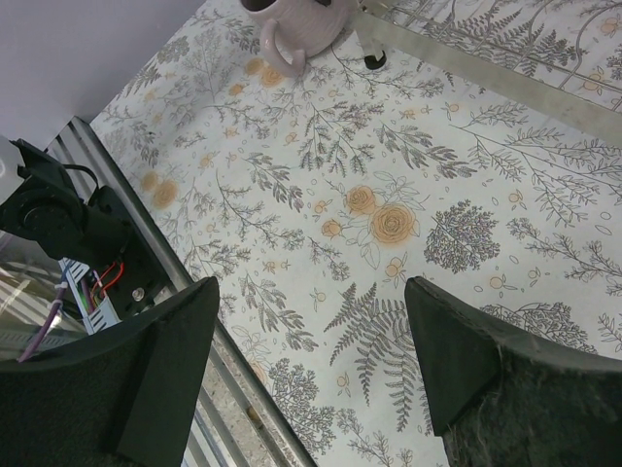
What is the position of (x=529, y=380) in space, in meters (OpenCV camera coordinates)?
(0.037, 0.024, 0.064)

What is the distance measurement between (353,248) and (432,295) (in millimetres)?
226

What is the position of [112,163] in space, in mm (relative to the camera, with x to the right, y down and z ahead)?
(-290, -106, 542)

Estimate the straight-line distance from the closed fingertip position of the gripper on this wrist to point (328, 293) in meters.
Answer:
0.193

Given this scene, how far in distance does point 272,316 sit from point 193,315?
0.786 feet

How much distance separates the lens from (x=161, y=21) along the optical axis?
617 mm

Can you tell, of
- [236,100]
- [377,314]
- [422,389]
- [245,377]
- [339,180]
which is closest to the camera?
[422,389]

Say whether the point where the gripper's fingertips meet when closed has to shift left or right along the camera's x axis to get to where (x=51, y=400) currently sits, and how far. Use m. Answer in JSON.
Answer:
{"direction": "left", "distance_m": 0.038}

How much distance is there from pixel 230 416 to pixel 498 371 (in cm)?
30.9

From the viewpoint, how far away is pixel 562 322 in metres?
0.263

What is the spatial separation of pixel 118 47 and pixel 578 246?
68.2 cm

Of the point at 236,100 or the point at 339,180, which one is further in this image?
the point at 236,100

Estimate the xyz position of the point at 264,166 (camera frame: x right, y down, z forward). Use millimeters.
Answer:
(-55, -79, 422)

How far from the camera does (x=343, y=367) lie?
1.020 feet

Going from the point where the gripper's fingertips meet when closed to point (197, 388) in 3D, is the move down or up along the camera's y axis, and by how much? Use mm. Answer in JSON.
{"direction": "down", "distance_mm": 30}

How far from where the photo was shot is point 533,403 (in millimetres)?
63

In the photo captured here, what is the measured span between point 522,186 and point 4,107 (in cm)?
70.2

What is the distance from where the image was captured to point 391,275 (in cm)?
32.2

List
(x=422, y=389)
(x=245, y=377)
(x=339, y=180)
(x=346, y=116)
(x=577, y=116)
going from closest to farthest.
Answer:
1. (x=577, y=116)
2. (x=422, y=389)
3. (x=245, y=377)
4. (x=339, y=180)
5. (x=346, y=116)

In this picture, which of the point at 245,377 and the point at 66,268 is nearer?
the point at 245,377

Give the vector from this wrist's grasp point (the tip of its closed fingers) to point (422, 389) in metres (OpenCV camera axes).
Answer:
(0.081, 0.094, 0.133)

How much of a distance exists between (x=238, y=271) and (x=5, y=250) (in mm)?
459

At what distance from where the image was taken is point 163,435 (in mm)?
95

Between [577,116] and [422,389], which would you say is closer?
[577,116]

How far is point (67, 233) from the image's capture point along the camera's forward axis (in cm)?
37.3

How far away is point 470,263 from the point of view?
30.1cm

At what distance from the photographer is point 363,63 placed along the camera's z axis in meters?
0.420
